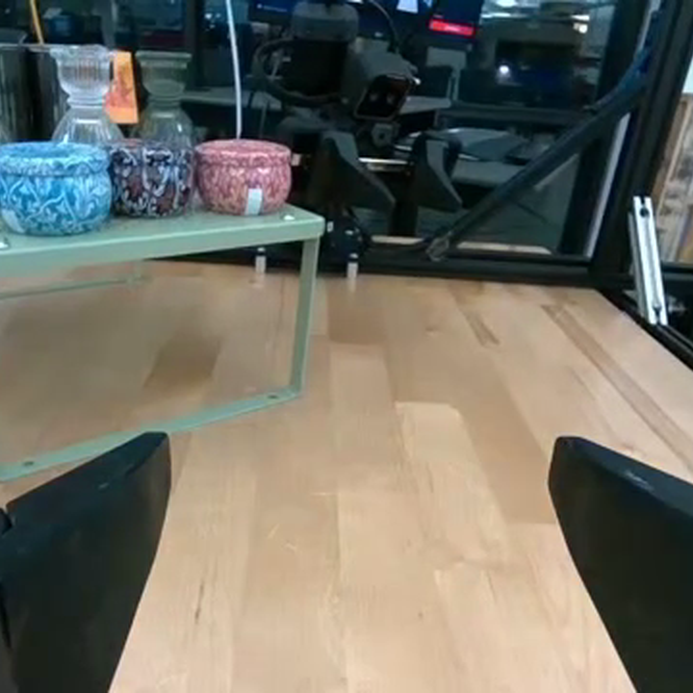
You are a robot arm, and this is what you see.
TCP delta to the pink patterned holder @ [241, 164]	Left: 1.8 inches / up: 1.3 inches / forward: 11.7 inches.
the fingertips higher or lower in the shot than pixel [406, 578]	Higher.
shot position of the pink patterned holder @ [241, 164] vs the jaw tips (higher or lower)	Higher.
